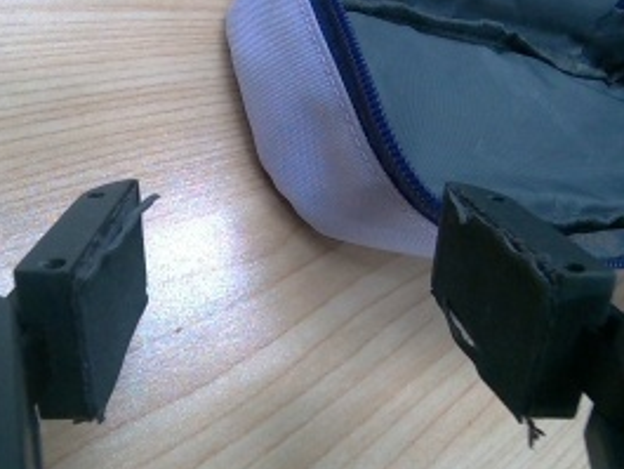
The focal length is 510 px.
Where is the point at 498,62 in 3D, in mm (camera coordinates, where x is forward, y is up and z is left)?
(222, 72, -77)

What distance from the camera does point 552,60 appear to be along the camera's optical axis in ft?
0.794

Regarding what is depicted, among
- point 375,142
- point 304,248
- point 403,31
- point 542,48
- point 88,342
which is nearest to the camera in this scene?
point 88,342

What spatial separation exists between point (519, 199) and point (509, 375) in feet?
0.354

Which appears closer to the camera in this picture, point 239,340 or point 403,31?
point 239,340

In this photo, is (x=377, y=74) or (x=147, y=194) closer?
(x=147, y=194)

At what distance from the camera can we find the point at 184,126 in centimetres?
14.4

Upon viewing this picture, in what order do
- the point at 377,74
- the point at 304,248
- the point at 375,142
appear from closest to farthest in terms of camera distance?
the point at 375,142 < the point at 304,248 < the point at 377,74

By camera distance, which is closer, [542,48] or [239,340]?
[239,340]

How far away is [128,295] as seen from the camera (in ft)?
0.280

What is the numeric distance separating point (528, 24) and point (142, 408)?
0.750ft

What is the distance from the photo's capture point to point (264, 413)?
11.8 centimetres

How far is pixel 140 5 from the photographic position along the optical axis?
156mm

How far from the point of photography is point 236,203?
0.140m

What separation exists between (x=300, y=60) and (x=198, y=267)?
59mm

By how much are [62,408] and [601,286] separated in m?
0.078

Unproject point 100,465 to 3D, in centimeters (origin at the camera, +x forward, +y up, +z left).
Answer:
(9.8, -4.6, 4.2)

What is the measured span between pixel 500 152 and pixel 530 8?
85mm

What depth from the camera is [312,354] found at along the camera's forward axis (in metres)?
0.130

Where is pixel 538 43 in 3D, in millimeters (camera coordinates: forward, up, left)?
(242, 87, -102)

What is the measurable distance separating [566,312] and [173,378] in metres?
0.079

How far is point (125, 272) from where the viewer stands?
84mm

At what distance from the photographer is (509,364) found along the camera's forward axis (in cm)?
8.4
